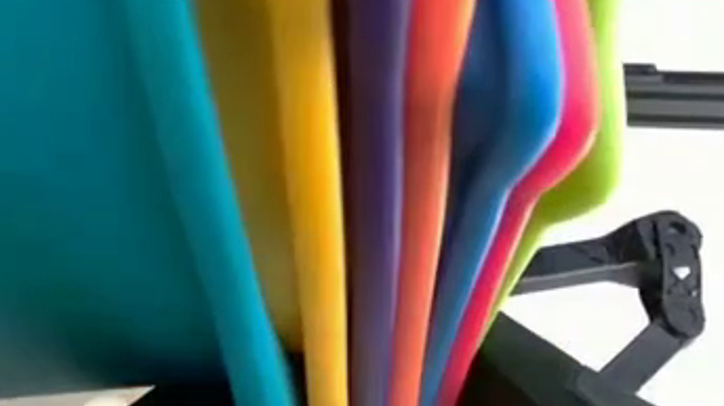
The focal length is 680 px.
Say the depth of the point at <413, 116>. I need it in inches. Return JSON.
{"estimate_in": 2.5}
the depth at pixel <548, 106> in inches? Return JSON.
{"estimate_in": 2.6}
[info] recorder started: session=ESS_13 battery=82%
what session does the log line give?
the session is ESS_13.
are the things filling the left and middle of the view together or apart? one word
together
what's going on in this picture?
it's a blurry close-up of smooth, brightly colored pieces packed together in a row, with black jointed gripper parts on the right against a white background.
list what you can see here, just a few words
teal, yellow, purple, orange, blue, pink and green rounded pieces, black gripper parts
